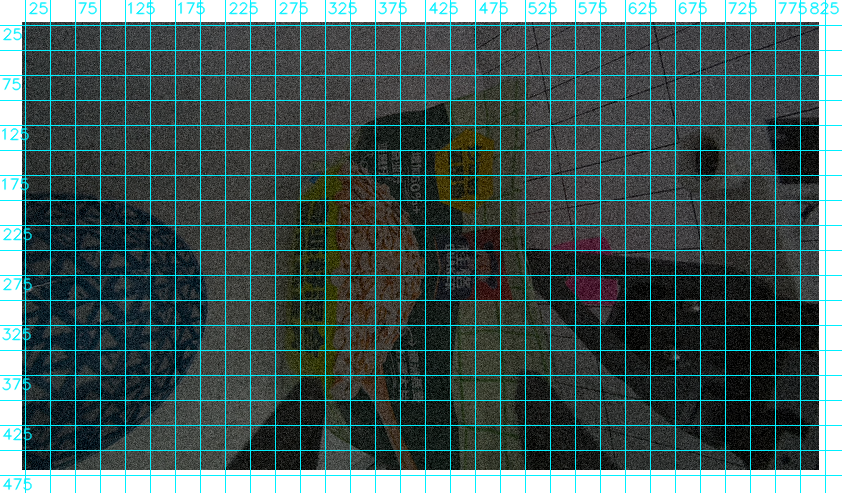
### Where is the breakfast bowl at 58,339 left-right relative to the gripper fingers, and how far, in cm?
left by 19.0

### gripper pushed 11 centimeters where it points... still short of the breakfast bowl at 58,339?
no

